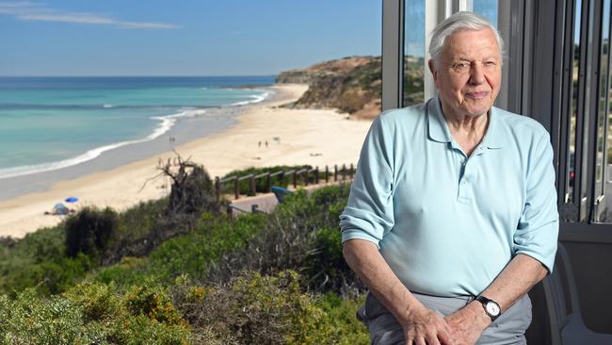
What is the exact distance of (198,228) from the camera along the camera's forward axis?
25.8 feet

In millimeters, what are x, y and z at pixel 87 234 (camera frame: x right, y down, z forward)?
(-4164, 1173, 13047)

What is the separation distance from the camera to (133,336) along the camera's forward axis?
1.72 metres

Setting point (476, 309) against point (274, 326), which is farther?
point (274, 326)

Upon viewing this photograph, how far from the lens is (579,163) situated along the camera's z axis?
215 cm

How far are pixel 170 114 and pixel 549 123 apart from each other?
34.5 m

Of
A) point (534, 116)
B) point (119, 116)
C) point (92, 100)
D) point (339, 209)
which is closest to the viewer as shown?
point (534, 116)

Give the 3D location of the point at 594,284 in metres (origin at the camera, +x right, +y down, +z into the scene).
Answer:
(0.86, 0.33, 2.05)

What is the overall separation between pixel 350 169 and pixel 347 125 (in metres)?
11.0

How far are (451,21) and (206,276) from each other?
3.25 m

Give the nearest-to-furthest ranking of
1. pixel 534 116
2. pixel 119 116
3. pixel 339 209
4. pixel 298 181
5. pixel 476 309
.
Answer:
pixel 476 309, pixel 534 116, pixel 339 209, pixel 298 181, pixel 119 116

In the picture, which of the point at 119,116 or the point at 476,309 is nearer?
the point at 476,309

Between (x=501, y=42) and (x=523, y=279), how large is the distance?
42 cm

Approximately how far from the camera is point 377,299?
120cm

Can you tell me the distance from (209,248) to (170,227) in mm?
5525

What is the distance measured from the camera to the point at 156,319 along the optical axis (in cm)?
193

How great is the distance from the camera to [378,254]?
3.82 ft

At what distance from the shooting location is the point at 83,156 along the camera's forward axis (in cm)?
2630

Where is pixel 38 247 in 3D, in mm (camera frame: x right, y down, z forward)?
(-5776, 1614, 14789)

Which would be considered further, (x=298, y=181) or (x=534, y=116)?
(x=298, y=181)

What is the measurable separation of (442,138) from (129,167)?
75.9ft

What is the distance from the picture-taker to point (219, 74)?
4850 centimetres

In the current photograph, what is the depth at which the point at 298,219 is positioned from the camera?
193 inches
